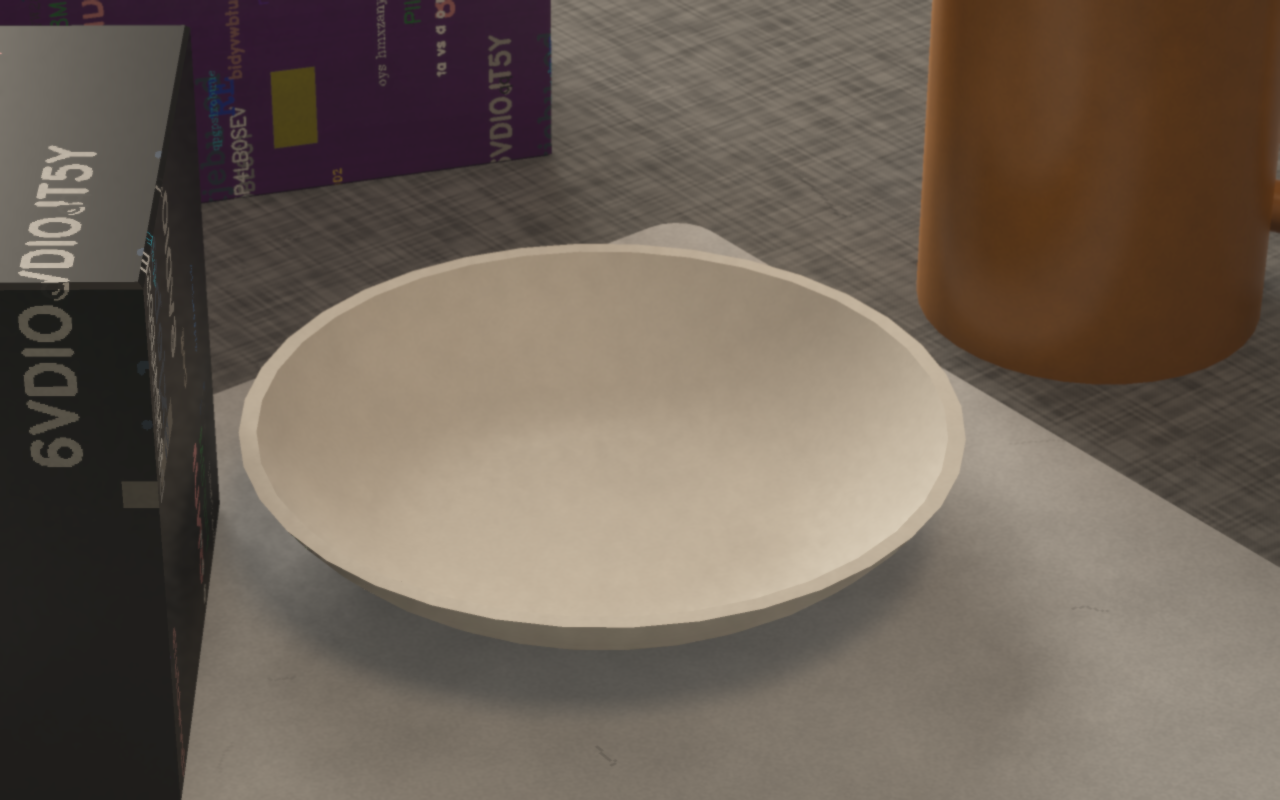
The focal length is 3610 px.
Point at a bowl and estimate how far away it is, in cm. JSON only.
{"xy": [602, 443], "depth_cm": 64.9}
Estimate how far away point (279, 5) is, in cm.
71.5
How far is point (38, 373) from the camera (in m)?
0.522
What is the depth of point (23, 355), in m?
0.520
